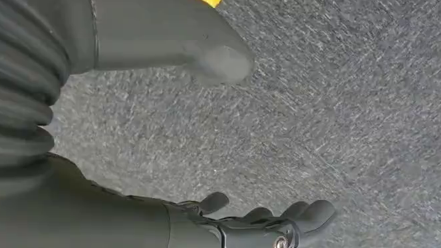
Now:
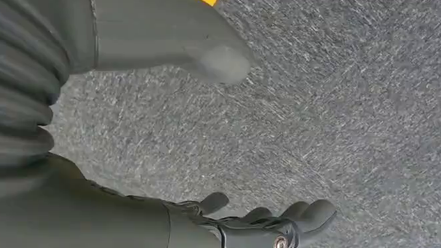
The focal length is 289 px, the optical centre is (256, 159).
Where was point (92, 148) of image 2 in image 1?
[105, 143]
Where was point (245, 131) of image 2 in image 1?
[257, 123]
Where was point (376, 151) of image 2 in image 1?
[392, 142]
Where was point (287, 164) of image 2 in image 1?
[300, 157]
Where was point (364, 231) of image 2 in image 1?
[379, 224]
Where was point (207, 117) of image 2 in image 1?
[218, 110]
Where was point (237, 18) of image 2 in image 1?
[249, 7]
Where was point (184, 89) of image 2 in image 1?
[195, 82]
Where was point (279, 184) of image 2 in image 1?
[292, 177]
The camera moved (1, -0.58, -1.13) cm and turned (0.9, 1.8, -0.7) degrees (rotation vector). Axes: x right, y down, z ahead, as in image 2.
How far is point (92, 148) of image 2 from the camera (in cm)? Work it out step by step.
In image 1: (105, 143)
Lens distortion: small
Without the rotation = (105, 143) rotated by (-0.9, -1.8, 0.7) degrees = (94, 145)
Disparity in y = 145 - 148 = -3 px, too small to triangulate
Depth ≈ 92.1 cm
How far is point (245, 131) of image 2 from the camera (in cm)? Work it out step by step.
In image 1: (257, 123)
Lens distortion: small
Without the rotation = (257, 123) rotated by (-0.9, -1.8, 0.7) degrees = (248, 128)
Disparity in x = 248 - 245 = 3 px, too small to triangulate
Depth ≈ 81.7 cm
